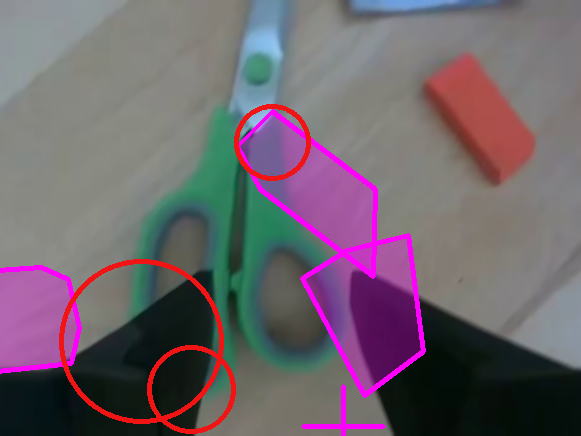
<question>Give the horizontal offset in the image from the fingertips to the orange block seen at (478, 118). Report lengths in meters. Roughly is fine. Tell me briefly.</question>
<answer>0.08 meters right, approximately.</answer>
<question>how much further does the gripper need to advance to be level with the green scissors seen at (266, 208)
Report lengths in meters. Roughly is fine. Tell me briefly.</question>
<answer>Something like 0.03 meters.</answer>
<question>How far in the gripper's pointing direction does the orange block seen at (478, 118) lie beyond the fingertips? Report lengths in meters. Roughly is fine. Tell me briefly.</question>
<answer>Roughly 0.05 meters.</answer>
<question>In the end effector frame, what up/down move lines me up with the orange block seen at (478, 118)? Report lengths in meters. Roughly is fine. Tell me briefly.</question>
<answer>A correction of 0.04 meters up.</answer>
